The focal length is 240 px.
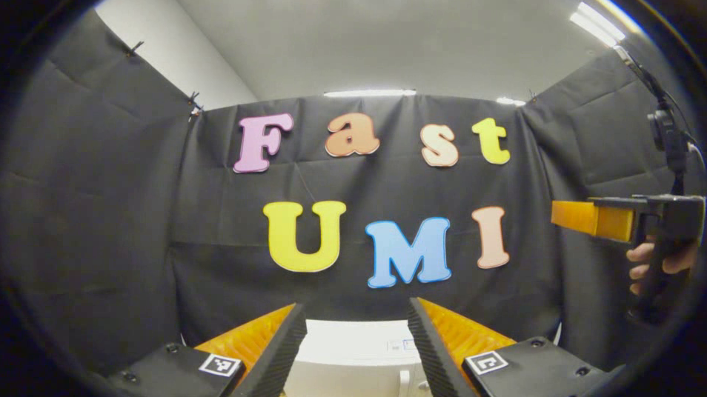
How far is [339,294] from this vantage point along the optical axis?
89.3 centimetres

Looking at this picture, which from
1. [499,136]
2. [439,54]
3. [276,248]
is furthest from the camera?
[439,54]

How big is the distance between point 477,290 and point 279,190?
1.034 metres

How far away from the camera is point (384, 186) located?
1.025 meters

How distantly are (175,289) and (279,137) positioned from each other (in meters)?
1.008

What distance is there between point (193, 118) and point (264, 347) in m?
1.534

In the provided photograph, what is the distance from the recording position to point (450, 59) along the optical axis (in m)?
2.208

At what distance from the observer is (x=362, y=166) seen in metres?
1.054

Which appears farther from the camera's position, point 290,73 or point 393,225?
point 290,73

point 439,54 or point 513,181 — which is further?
point 439,54

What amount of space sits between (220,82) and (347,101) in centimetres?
225.7

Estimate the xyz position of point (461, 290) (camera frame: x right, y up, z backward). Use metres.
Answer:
(0.478, -0.465, -0.898)

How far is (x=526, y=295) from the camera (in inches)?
32.45

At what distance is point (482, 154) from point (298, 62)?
105.23 inches

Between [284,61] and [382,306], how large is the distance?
319.1 cm

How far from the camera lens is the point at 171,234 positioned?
870 mm

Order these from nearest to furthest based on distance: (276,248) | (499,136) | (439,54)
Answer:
(276,248)
(499,136)
(439,54)

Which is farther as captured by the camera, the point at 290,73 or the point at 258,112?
the point at 290,73

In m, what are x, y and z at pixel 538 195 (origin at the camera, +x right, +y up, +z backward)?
(0.963, 0.015, -0.956)

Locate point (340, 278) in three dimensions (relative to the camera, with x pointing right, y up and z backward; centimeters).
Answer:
(-5.3, -36.8, -91.2)

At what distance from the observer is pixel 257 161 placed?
1057mm

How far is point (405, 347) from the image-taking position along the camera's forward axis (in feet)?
1.654

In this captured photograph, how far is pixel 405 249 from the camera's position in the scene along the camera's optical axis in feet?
3.106
